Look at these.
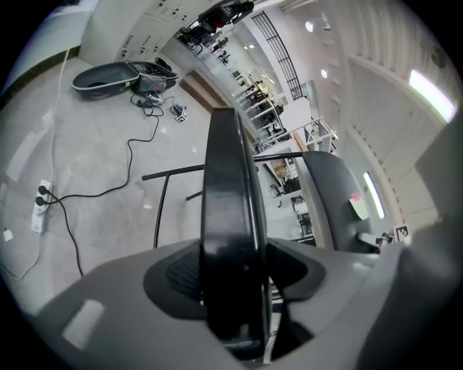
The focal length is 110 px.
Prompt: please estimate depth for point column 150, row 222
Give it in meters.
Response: approx. 0.461 metres

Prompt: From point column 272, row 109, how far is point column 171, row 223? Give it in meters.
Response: approx. 3.803 metres

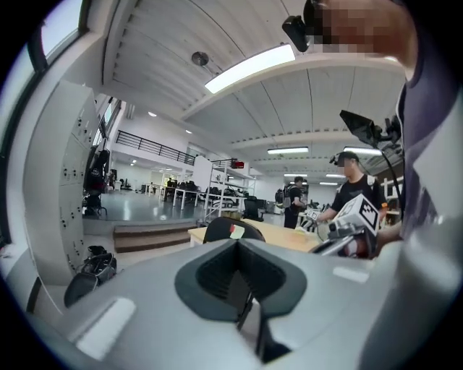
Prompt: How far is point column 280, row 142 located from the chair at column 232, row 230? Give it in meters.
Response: approx. 3.048 metres

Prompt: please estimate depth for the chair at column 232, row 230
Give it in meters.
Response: approx. 0.619 metres

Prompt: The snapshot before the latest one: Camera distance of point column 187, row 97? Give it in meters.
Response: approx. 1.055 metres

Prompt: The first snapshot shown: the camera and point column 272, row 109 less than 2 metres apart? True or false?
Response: false

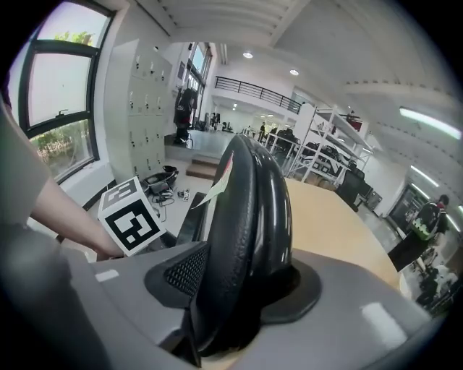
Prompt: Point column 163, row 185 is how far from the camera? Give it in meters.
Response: approx. 1.265 metres

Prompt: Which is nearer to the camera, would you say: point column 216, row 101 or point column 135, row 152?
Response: point column 135, row 152

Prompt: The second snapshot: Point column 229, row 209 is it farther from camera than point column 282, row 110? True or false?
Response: true

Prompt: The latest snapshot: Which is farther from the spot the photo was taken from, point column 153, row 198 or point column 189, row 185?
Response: point column 189, row 185

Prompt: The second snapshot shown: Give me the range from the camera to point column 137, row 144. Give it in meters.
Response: approx. 5.367 metres

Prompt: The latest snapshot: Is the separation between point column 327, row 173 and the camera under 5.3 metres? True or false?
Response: true

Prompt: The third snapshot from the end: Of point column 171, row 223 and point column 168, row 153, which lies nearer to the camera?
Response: point column 171, row 223

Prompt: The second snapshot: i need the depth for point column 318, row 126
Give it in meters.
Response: approx. 2.060 metres

